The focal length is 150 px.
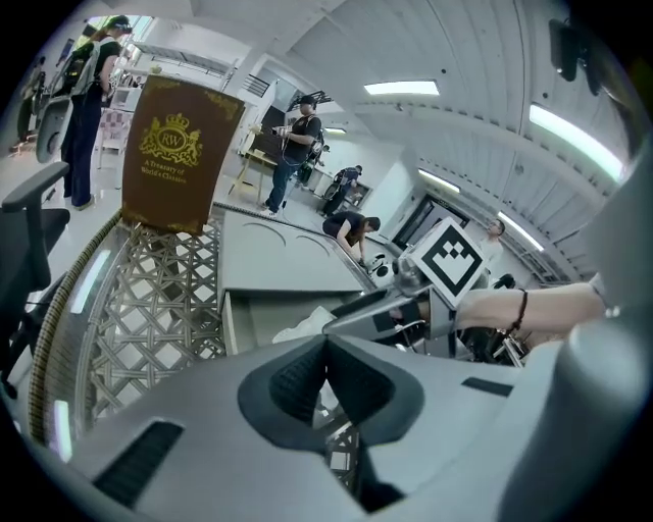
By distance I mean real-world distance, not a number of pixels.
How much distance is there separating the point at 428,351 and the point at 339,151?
523.2 cm

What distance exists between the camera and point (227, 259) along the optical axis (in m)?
0.167

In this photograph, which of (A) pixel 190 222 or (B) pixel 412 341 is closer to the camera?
(B) pixel 412 341

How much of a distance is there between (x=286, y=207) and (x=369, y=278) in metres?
2.766

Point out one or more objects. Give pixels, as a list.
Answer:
- white ceiling (459, 42)

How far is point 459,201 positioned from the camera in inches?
135.97

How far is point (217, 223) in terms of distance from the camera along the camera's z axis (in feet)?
0.978

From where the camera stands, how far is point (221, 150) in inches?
6.43

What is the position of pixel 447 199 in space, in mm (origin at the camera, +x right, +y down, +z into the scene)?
(3712, -1837, 3753)

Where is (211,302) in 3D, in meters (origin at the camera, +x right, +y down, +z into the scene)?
(-0.148, 0.056, 0.172)

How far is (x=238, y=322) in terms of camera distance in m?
0.161

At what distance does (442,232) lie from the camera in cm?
12.0

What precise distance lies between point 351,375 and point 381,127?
4747 mm

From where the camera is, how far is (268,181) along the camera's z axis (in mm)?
3192

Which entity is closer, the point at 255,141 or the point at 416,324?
the point at 416,324

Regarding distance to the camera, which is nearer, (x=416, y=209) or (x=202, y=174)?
(x=202, y=174)

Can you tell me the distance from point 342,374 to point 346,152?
5.098 meters

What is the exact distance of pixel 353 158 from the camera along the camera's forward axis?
12.653 feet
